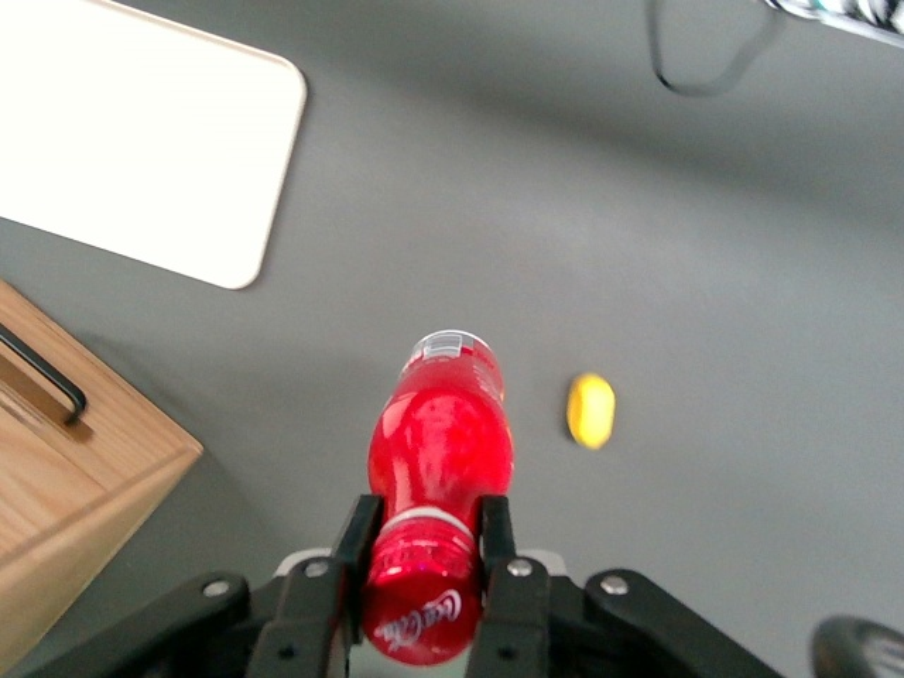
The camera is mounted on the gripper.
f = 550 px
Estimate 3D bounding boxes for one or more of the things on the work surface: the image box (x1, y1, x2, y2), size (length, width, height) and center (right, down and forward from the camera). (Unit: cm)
1. yellow oval object: [566, 373, 616, 449]; [8.3, 5.2, 4.6]; [16.2, 8.3, 64.6] cm

